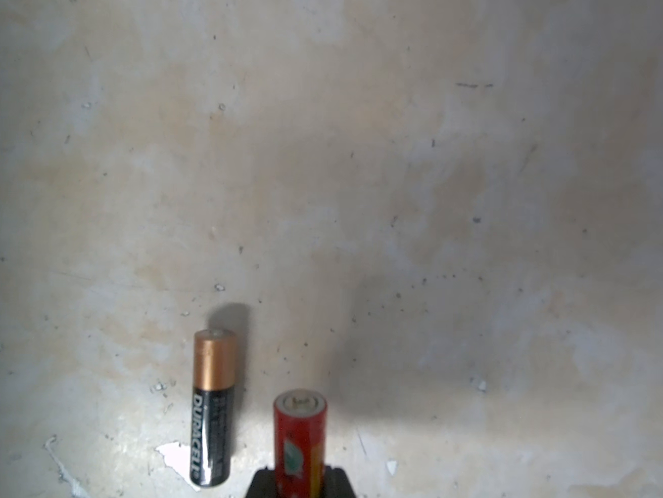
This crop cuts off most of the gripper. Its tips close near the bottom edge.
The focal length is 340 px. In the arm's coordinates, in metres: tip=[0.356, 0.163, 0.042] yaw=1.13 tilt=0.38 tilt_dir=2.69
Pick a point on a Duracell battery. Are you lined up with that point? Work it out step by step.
Duracell battery: at (216, 342)
Going straight down, the gripper lands at: (300, 493)
Offset right in the picture ~ -0.026 m
Offset up in the picture ~ 0.036 m
Picture right, in the arm's axes = (cos(yaw), sin(yaw)) = (cos(1.13), sin(1.13)) = (0.427, 0.904)
Picture up, in the arm's axes = (-sin(yaw), cos(yaw)) = (-0.904, 0.427)
Move = offset right * picture right + offset up * picture up = -0.026 * (0.427, 0.904) + 0.036 * (-0.904, 0.427) = (-0.044, -0.008) m
Goal = tip + move = (0.356, 0.163) + (-0.044, -0.008) = (0.312, 0.155) m
Distance to move = sqrt((-0.044)**2 + (-0.008)**2) = 0.045 m
Lined up (within 0.02 m)? 0.045 >= 0.02, so no
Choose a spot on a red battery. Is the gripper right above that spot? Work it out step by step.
Red battery: at (299, 405)
Going straight down, the gripper lands at: (300, 493)
Offset right in the picture ~ 0.000 m
Offset up in the picture ~ 0.029 m
Picture right, in the arm's axes = (cos(yaw), sin(yaw)) = (cos(1.13), sin(1.13)) = (0.427, 0.904)
Picture up, in the arm's axes = (-sin(yaw), cos(yaw)) = (-0.904, 0.427)
Move = offset right * picture right + offset up * picture up = 0.000 * (0.427, 0.904) + 0.029 * (-0.904, 0.427) = (-0.026, 0.012) m
Goal = tip + move = (0.356, 0.163) + (-0.026, 0.012) = (0.330, 0.175) m
Distance to move = sqrt((-0.026)**2 + 0.012**2) = 0.029 m
Lined up (within 0.02 m)? 0.029 >= 0.02, so no
